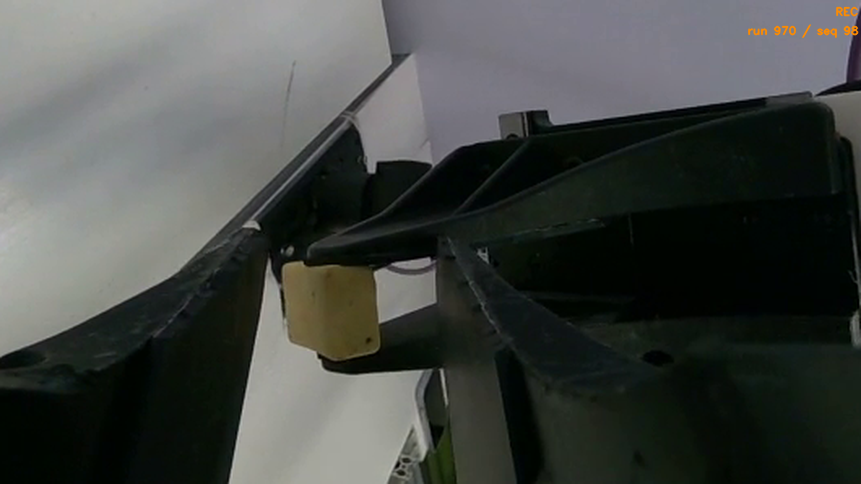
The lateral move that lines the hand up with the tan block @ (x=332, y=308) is 0.3cm to the left.
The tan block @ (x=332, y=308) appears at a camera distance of 14.4cm.
